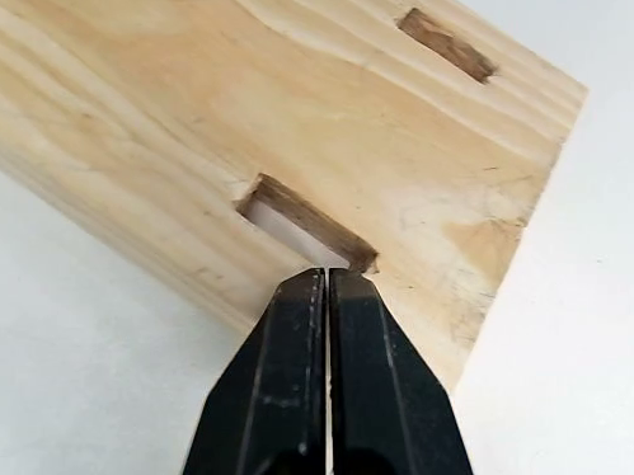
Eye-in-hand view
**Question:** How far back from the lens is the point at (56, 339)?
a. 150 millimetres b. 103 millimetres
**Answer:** b

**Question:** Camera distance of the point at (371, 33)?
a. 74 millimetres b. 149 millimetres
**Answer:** b

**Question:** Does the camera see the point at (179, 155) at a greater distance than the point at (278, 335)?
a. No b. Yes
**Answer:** b

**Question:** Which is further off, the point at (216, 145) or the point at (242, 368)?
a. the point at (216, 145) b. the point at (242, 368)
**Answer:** a

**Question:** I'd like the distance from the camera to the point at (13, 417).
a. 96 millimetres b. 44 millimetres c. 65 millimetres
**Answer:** a

